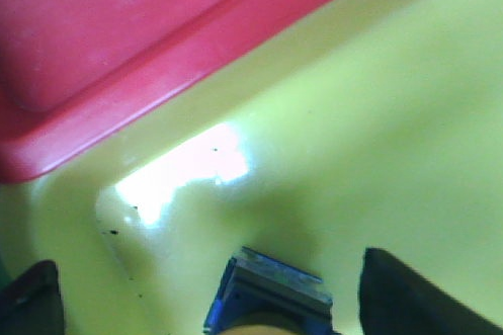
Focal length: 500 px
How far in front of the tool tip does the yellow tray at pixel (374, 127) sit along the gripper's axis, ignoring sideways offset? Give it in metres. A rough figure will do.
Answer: 0.07 m
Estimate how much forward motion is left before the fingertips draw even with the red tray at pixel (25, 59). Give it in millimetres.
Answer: 94 mm
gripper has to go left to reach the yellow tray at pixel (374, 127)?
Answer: no
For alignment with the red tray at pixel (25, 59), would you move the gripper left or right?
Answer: left
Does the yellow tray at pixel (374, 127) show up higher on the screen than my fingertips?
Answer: yes
